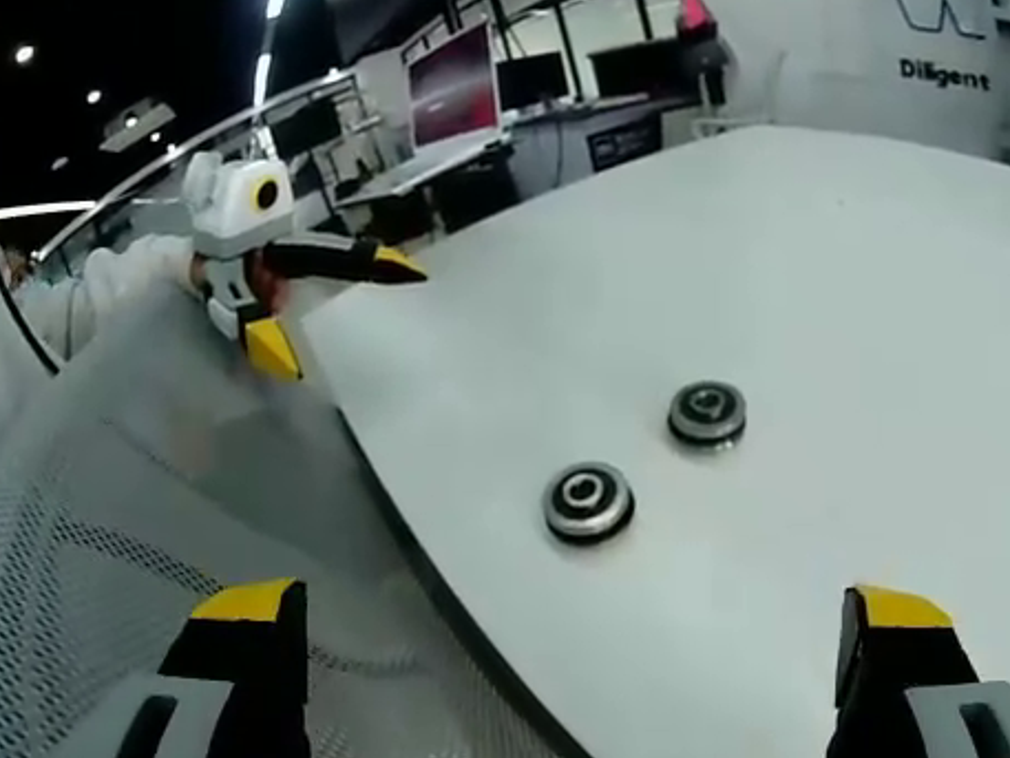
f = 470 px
Question: How broad is the small round metal wheel near [591, 504], in inches?
Answer: 1.6

Question: Where along the depth axis is the small round metal wheel near [591, 504], counting from the camera, in inches?
Answer: 8.1

